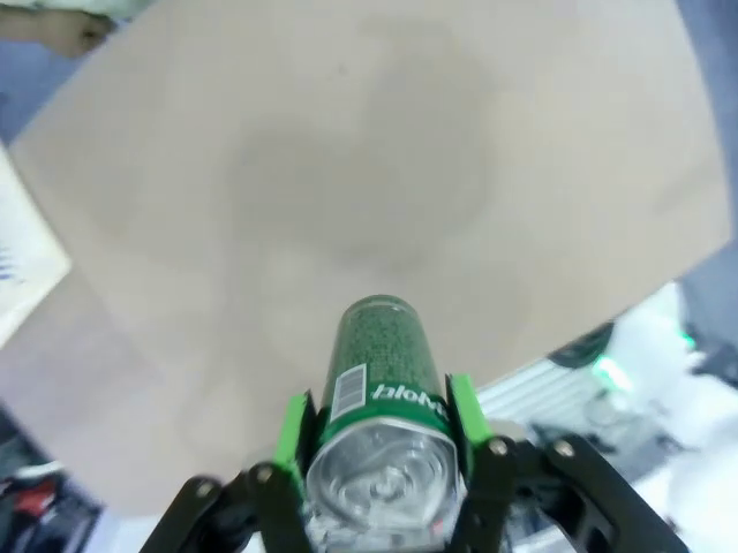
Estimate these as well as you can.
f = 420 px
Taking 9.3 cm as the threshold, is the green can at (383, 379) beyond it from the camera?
Yes.
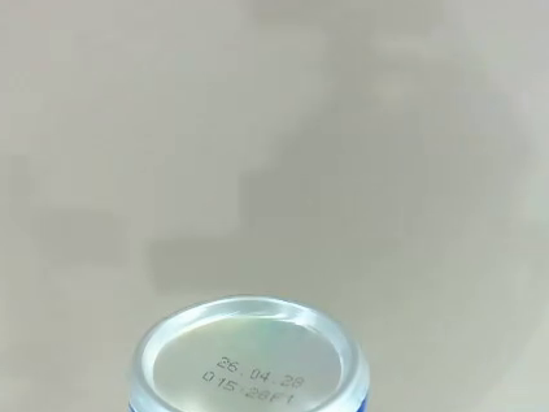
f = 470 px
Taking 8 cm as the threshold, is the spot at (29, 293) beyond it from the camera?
Yes.
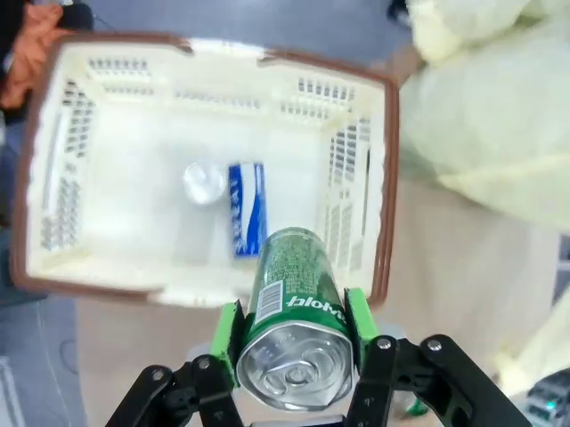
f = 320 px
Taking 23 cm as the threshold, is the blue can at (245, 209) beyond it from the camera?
Yes.
